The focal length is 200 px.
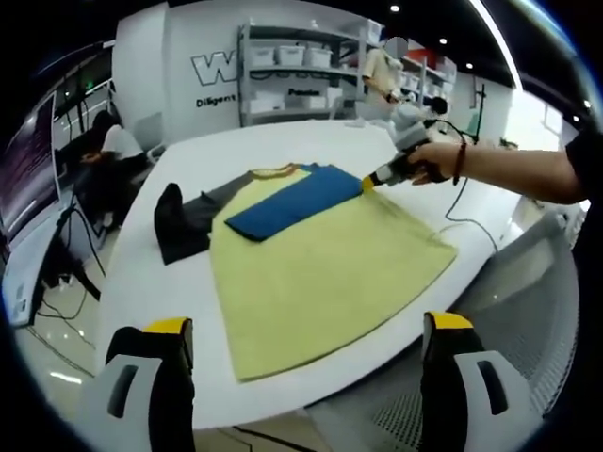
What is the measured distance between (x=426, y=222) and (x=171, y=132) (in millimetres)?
2786

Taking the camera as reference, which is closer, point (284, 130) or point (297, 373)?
point (297, 373)

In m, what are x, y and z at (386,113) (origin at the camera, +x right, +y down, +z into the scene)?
(0.690, -0.954, 1.413)

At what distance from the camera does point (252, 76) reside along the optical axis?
2039 mm

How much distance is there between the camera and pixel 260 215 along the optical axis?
34.3 cm

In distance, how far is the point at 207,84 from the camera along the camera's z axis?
184.2 centimetres

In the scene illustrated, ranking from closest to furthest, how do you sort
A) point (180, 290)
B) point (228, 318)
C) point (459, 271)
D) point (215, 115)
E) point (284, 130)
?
1. point (228, 318)
2. point (180, 290)
3. point (459, 271)
4. point (284, 130)
5. point (215, 115)

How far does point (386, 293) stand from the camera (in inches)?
8.89

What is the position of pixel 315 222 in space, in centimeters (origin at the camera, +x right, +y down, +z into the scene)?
(1.6, -0.5, 33.4)

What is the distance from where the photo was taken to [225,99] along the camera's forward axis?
6.830ft

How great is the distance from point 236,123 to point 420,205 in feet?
8.646

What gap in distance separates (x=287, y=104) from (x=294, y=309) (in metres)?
2.943

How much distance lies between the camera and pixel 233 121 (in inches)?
90.25

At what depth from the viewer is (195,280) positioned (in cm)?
23.5

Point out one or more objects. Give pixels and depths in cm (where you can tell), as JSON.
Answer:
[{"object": "dark grey sleeve", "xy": [184, 224], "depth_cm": 28.7}, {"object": "mesh chair", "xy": [546, 311]}, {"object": "yellow shirt", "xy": [320, 268], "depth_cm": 25.9}, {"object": "black cable", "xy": [463, 219]}, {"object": "desk", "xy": [141, 240], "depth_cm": 28.8}, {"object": "white table", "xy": [245, 151], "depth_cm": 64.5}]

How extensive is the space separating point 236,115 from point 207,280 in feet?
8.770

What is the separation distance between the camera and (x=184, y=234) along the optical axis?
0.290 metres

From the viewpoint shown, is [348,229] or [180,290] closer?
[180,290]
